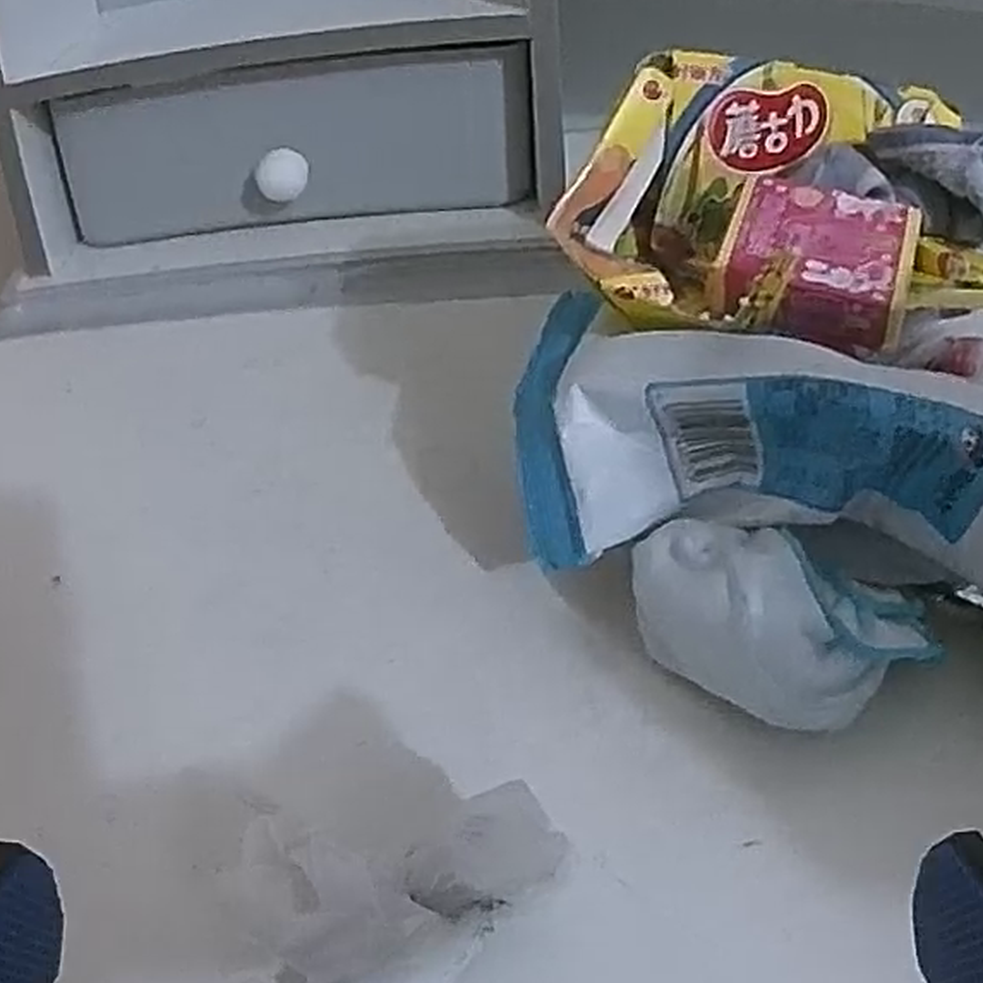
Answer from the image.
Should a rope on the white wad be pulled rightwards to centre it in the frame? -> No.
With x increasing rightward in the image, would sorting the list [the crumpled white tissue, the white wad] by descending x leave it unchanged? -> No.
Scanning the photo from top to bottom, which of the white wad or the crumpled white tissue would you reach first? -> The white wad.
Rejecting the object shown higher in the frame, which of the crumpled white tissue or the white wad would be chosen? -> The crumpled white tissue.
